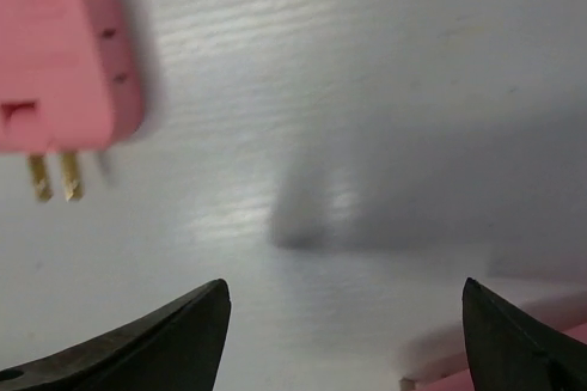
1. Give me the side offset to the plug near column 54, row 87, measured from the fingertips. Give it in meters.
0.087 meters left
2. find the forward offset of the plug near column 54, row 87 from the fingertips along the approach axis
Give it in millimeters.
41 millimeters
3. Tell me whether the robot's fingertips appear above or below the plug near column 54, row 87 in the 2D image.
below
